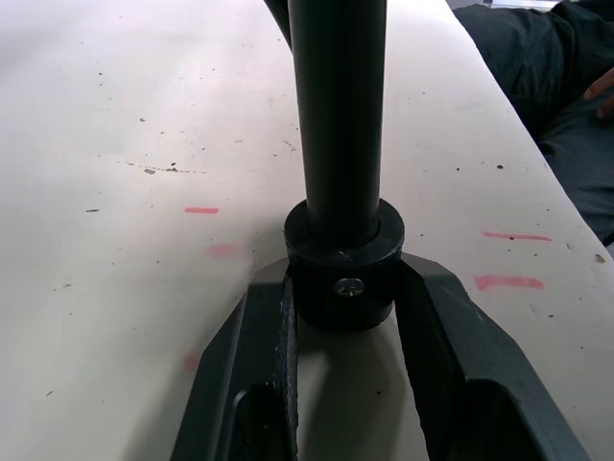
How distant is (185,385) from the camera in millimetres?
86

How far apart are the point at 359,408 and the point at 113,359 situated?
5.8cm

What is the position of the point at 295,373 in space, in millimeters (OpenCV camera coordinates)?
(-3, 30, 81)

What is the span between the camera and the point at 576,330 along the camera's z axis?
0.101 meters

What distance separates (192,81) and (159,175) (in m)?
0.077

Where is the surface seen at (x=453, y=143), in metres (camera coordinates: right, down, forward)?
(0.065, -0.039, 0.168)

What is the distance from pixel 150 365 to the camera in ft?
0.289

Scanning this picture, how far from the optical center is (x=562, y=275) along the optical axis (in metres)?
0.115

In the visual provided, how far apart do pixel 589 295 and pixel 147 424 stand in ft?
0.403

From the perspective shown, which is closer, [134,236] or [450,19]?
[134,236]

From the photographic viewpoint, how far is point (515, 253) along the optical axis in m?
0.121

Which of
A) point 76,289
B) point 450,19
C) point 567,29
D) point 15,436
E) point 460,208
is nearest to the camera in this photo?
point 15,436

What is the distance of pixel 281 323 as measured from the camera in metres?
0.067

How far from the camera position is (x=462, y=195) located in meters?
0.141

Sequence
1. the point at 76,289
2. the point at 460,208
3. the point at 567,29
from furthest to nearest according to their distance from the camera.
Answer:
the point at 567,29 → the point at 460,208 → the point at 76,289

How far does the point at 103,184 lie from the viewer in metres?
0.131

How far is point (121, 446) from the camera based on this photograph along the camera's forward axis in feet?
0.250

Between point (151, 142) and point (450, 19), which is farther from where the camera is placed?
point (450, 19)

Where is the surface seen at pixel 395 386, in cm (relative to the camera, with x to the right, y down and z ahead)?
(2.1, 3.7, 8.9)

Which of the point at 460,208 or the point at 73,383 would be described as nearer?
the point at 73,383

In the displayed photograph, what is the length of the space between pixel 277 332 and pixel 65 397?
0.179 ft

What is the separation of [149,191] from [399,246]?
0.090 metres
